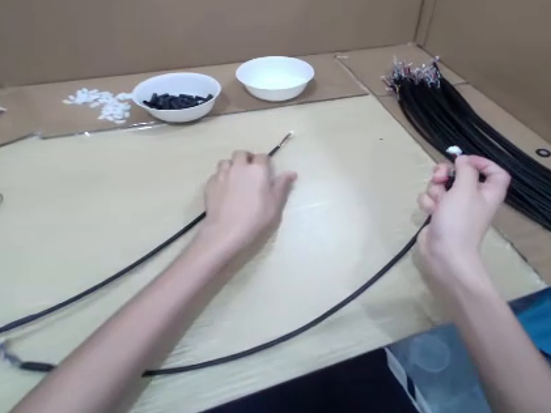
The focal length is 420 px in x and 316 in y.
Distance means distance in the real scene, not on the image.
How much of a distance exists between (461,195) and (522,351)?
14.3 cm

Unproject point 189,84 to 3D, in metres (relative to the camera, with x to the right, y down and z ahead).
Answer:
(-0.131, -0.242, 0.614)

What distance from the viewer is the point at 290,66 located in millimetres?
588

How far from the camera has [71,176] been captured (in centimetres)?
54.4

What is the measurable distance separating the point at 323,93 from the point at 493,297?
456mm

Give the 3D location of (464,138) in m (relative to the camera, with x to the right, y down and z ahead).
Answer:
(0.256, -0.120, 0.542)

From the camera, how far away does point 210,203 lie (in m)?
0.437

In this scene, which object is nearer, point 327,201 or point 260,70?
point 327,201

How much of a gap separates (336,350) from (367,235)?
0.477ft

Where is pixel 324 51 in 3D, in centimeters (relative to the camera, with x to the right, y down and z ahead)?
(9.0, -39.4, 74.5)

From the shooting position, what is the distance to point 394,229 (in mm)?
481

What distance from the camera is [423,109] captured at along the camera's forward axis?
57.5 cm

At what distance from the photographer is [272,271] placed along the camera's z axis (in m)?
0.453

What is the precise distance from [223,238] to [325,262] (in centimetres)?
11.8

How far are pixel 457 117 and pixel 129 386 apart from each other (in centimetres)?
52.2

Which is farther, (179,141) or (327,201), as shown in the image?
(179,141)

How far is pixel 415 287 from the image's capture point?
42.7 centimetres

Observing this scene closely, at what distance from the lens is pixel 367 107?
0.610 metres

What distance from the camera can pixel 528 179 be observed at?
47.6 cm

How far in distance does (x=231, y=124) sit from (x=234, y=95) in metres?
0.071
